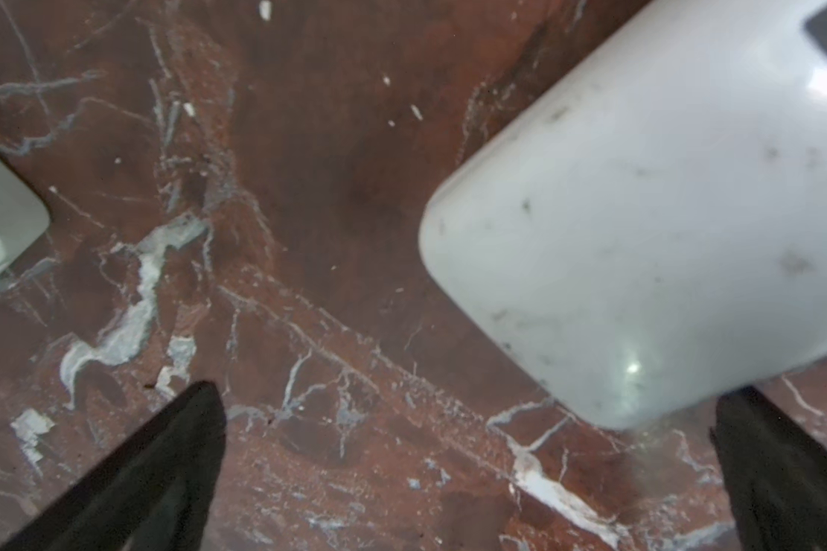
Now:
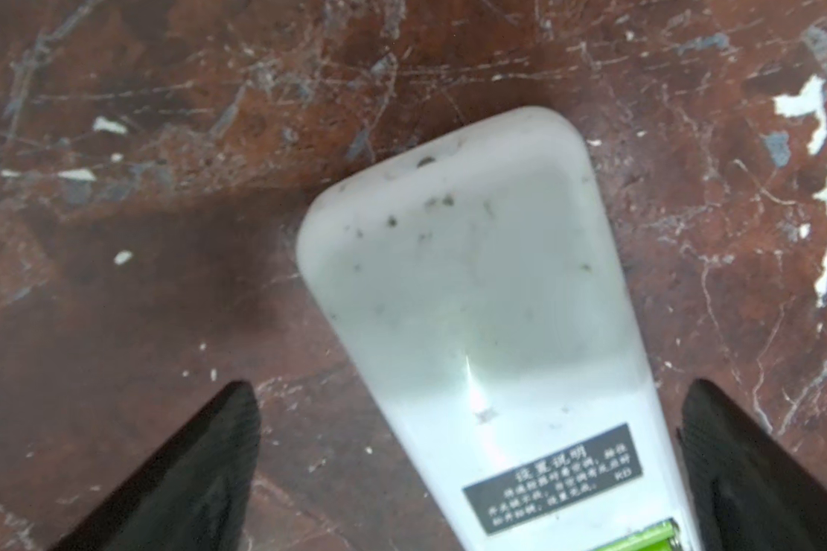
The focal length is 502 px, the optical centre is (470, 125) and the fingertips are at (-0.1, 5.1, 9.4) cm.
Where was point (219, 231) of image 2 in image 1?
out of view
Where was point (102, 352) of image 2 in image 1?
[315, 131]
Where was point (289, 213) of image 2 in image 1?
out of view
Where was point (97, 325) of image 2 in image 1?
[294, 102]
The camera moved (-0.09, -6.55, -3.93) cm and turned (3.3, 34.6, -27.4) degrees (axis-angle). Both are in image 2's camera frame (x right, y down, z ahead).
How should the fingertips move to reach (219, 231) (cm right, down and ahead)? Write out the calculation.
In image 1: out of view, so can't triangulate
Depth ≈ 9.8 cm
Right of the camera ≈ -4.9 cm
Down from the camera ≈ 1.9 cm
From the fingertips = (right, down, depth) - fingertips = (-4.9, 1.9, 9.8) - (-0.1, 5.1, 9.4) = (-4.8, -3.2, 0.4) cm
Between the fingers? no
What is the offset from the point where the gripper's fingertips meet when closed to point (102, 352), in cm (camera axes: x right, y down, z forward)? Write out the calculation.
In image 1: (315, 131)
Lens distortion: small
With the camera's turn undone = (315, 131) rotated by (-3.3, -34.6, 27.4) degrees = (-129, -38)
Shift in y = -38 - 352 = -390 px
Pixels from centre = -38 - 125 = -163 px
Depth = (focal length * move down - pixels from centre * move ahead) / shift = (502 * (-6.55) - (-163) * (-3.93)) / (-390) = (-3288.1 - 640.59) / (-390) = -3928.69 / (-390) = 10.1 cm
Right of the camera ≈ -7.4 cm
Down from the camera ≈ 4.3 cm
From the fingertips = (right, down, depth) - fingertips = (-7.4, 4.3, 10.1) - (-0.1, 5.1, 9.4) = (-7.3, -0.8, 0.7) cm
Between the fingers? no
